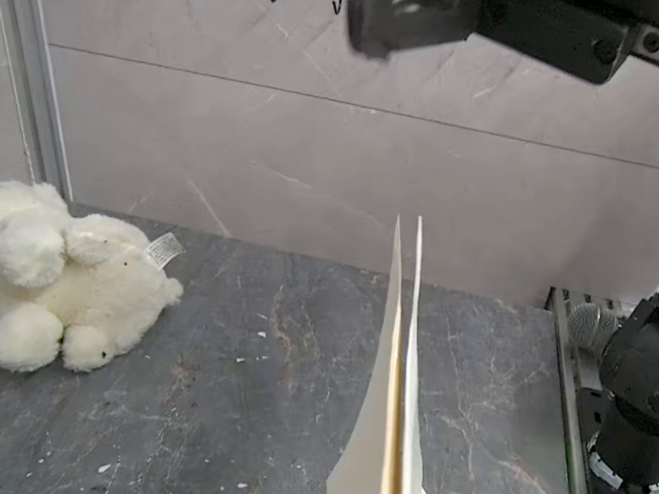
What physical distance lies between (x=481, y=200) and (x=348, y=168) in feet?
0.592

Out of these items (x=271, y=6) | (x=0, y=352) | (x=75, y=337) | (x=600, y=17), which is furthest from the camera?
(x=271, y=6)

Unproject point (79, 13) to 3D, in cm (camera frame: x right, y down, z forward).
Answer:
(-31.0, -27.0, 81.1)

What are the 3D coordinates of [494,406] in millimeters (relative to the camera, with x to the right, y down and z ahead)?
(163, 146, 531)

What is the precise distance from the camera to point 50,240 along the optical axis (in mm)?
507

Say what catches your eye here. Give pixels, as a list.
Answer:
- letter (404,460)

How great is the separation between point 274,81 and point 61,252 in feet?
1.175

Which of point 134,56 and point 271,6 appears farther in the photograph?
point 134,56

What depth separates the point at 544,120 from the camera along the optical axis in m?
0.678

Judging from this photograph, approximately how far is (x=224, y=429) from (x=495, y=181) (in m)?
0.444

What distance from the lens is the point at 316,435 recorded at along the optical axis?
1.592 feet

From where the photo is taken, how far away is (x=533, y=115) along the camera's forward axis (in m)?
0.680

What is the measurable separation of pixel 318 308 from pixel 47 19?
510 mm

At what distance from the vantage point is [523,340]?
635 mm

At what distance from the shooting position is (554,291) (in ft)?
2.419

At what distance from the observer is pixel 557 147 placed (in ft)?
2.243

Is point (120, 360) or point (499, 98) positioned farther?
point (499, 98)

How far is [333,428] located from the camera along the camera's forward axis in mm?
494
